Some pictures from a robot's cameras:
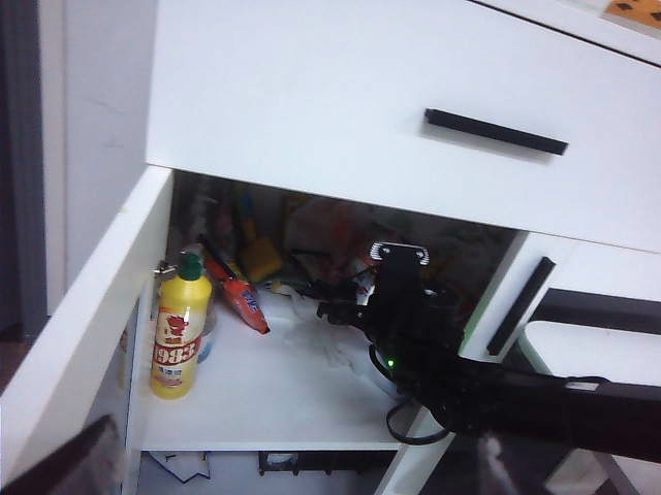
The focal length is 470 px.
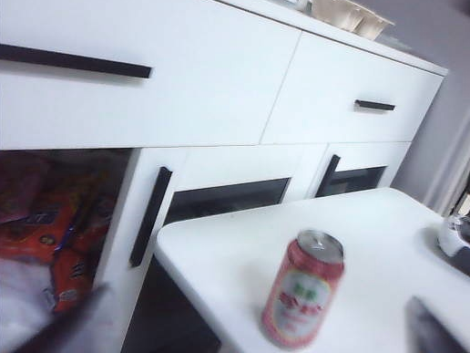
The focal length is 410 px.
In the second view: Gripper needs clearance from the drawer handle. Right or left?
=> right
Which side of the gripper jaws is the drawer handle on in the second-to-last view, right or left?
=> right
